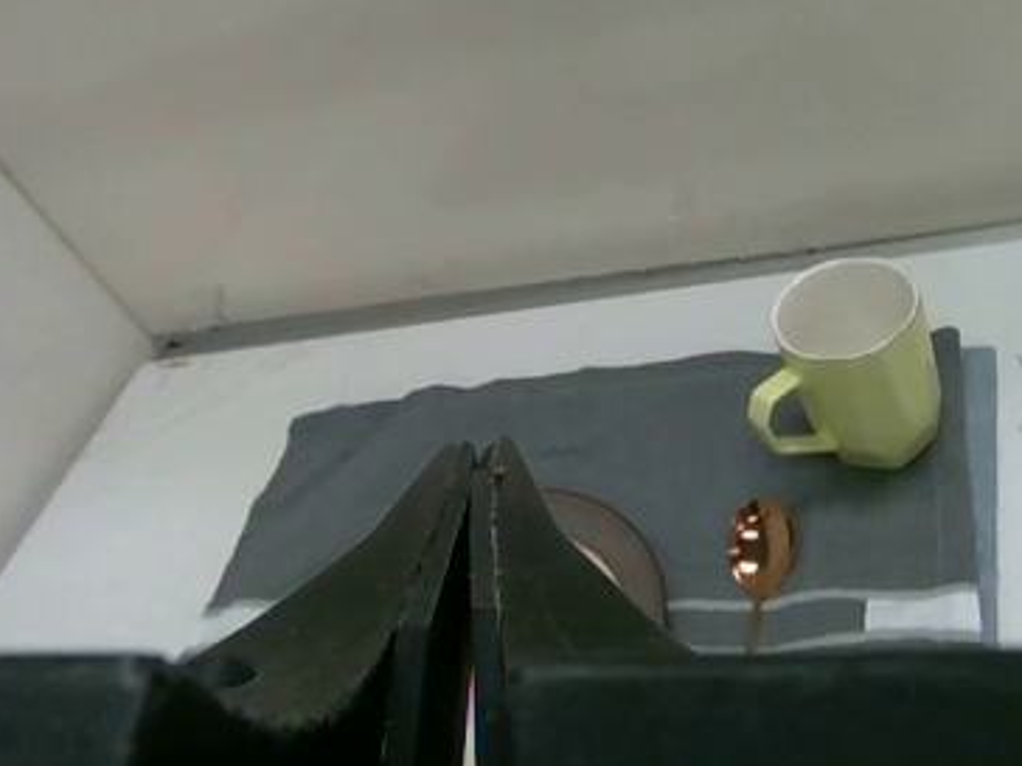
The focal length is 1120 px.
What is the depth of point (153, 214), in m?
1.047
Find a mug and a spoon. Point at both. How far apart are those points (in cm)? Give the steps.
Mug: pixel (860, 363), depth ~ 58.8 cm
Spoon: pixel (756, 545), depth ~ 63.6 cm
Offset in the image plane ~ 11.6 cm
Depth offset = 63.6 - 58.8 = 4.8 cm
Distance = sqrt(offset in the image plane**2 + depth offset**2) = sqrt(11.6**2 + 4.8**2) = 12.6 cm
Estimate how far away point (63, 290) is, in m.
1.099
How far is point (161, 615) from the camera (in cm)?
83.0
